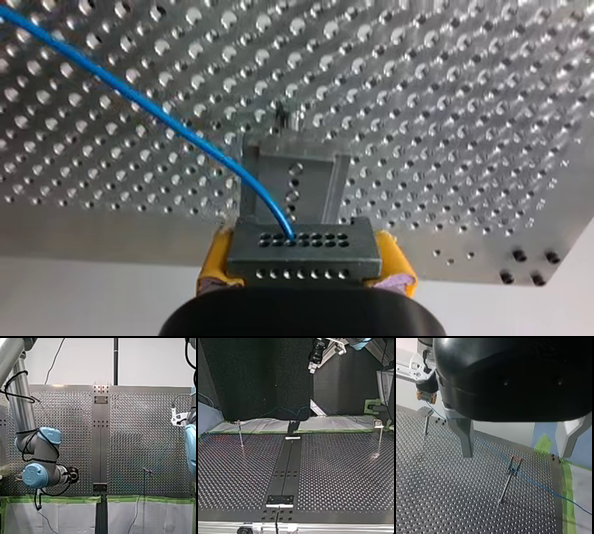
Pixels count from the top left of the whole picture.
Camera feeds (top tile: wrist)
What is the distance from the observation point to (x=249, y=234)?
0.401 feet

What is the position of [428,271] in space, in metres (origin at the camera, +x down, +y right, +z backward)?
(0.082, 0.117, -0.382)

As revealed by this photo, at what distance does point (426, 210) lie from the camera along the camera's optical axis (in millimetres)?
338

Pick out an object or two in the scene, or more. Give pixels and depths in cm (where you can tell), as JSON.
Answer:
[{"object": "perforated table", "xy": [454, 106], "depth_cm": 28.0}, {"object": "holder", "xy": [292, 171], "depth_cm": 17.1}, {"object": "grey connector", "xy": [304, 245], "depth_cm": 12.0}, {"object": "blue cable", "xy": [127, 90]}]

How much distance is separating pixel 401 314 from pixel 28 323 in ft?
1.568

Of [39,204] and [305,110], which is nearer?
[305,110]

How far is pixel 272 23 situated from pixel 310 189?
0.121 metres

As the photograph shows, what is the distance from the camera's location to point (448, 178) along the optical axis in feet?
1.043

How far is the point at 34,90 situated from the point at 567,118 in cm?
35.3

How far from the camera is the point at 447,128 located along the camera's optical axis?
0.291m

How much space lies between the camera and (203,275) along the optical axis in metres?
0.114

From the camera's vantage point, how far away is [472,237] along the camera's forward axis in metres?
0.356

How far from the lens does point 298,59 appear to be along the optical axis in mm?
260

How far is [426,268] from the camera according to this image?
0.379m

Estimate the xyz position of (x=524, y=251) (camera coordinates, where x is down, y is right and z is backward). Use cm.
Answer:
(6.2, 19.6, -36.7)

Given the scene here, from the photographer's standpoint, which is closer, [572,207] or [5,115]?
[5,115]

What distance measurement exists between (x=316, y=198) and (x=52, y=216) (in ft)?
0.855

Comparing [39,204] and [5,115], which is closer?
[5,115]
